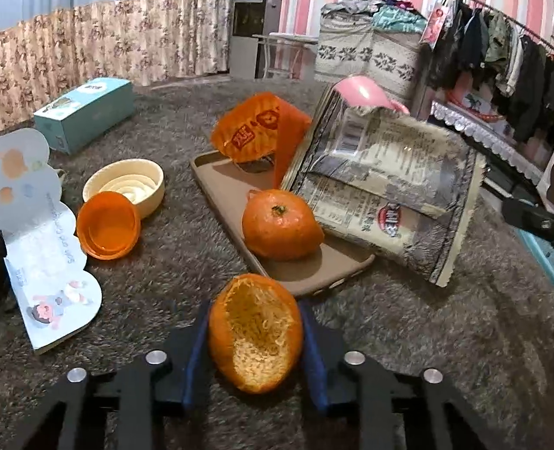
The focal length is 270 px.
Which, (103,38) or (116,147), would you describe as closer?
(116,147)

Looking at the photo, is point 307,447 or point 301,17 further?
point 301,17

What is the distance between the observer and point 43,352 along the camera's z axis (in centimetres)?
8.9

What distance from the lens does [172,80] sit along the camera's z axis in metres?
2.312

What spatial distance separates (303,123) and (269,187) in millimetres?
56

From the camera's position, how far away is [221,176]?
20.7cm

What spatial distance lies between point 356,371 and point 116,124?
335 mm

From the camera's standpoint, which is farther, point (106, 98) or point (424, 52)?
point (424, 52)

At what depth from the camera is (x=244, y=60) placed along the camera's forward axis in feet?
7.956

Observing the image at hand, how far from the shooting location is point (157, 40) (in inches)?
75.19

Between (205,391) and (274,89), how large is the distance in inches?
15.87

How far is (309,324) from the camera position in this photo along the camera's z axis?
0.318 feet

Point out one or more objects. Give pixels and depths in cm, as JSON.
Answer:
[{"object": "crumpled silver snack bag", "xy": [385, 186], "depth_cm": 16.0}, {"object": "picture booklet", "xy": [36, 234], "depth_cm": 12.3}, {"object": "orange wrapper", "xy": [259, 132], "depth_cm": 18.5}, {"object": "teal box", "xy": [86, 112], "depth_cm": 21.5}, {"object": "brown phone case", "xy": [219, 182], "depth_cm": 20.1}, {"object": "cream bowl", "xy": [128, 184], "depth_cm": 18.1}]

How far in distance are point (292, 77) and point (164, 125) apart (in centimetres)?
253.2

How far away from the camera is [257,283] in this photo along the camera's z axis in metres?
0.107

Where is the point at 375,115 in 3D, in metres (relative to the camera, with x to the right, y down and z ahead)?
(0.068, -0.075, 0.165)

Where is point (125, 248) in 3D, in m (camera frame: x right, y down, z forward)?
(-0.087, 0.013, 0.138)

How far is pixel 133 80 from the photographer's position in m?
1.997
